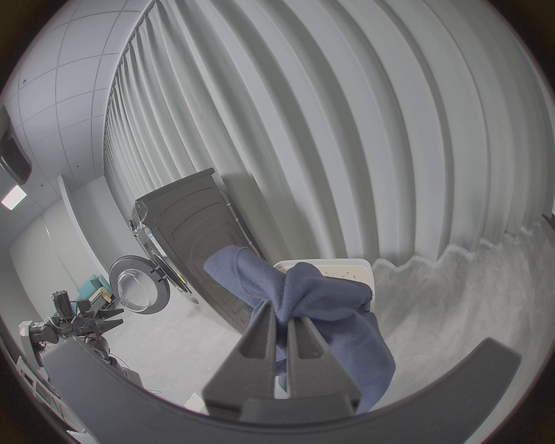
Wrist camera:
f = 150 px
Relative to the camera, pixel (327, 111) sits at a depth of 47 centimeters.
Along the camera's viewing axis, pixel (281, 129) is 58 centimeters out.
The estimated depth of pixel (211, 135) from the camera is 74 centimeters.
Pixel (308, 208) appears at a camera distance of 75 centimeters.
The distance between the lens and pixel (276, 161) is 75 centimeters.
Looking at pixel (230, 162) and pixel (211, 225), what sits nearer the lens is pixel (211, 225).
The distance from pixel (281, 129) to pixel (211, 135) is 43 centimeters.
